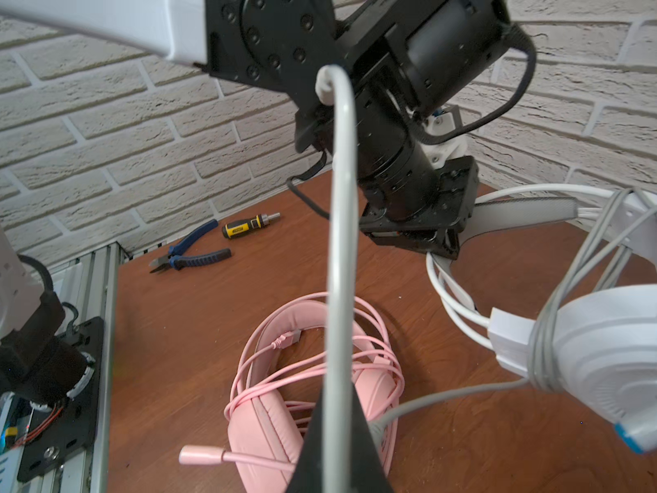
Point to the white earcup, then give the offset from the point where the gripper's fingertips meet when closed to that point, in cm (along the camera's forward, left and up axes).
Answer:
(641,362), offset (3.1, -14.5, -0.2)

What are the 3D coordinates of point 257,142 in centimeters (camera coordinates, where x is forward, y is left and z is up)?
(66.3, 17.0, 23.3)

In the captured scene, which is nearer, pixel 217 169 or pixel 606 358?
pixel 606 358

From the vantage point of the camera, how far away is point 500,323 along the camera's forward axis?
0.618ft

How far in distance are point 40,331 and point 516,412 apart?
501 millimetres

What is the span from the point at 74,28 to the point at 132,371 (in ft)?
1.322

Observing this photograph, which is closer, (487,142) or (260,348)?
(260,348)

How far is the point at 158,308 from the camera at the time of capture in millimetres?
470

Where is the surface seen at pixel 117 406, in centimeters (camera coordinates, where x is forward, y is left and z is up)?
(36.3, 26.7, -19.0)

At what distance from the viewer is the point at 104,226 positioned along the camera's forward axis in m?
0.596

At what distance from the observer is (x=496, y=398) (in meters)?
0.294

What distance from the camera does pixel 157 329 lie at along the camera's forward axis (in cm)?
43.9

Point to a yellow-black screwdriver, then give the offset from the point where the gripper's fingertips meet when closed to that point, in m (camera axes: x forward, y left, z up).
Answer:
[248, 226], offset (0.463, 0.161, 0.086)

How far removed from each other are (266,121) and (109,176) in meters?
0.332

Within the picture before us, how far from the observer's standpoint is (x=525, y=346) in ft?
0.568

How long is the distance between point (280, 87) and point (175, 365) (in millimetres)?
380

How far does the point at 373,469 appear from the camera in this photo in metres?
0.061

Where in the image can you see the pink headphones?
[299, 384]

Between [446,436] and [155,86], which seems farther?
[155,86]

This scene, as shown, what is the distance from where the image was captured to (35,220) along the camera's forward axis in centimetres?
53.6
